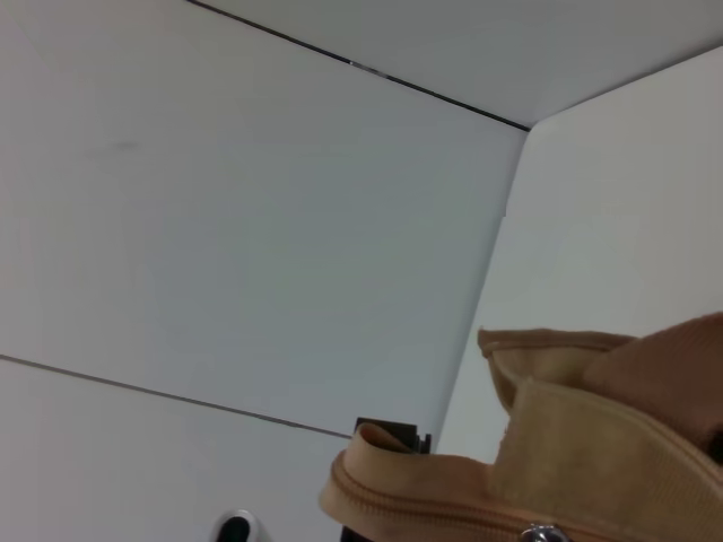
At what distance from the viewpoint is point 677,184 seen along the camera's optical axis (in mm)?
523

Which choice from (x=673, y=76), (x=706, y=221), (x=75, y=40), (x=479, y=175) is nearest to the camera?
(x=706, y=221)

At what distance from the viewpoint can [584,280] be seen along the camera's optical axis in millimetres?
608

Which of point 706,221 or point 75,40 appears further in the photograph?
point 75,40

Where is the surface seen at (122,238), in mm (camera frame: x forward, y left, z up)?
(708, 253, 35)

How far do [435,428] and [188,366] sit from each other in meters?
0.289

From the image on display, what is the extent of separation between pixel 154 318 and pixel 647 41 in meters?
0.530

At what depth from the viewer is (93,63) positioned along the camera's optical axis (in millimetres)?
699

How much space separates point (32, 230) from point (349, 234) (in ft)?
1.060

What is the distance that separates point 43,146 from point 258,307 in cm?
26.7

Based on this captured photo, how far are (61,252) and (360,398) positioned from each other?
35.0cm

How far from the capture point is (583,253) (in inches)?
24.52

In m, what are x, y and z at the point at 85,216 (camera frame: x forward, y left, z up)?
(0.699, 0.287, 0.057)

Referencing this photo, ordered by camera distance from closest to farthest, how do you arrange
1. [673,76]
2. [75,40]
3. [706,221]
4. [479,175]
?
1. [706,221]
2. [673,76]
3. [75,40]
4. [479,175]

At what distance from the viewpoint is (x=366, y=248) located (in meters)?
0.771

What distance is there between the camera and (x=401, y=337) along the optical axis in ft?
2.569

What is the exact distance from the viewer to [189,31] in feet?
2.363

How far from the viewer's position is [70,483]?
69.9cm

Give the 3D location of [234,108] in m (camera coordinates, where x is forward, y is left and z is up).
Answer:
(0.733, 0.144, 0.175)

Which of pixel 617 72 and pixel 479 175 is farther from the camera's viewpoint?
pixel 479 175

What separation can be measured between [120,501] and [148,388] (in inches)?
4.66

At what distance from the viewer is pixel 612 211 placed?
0.597m
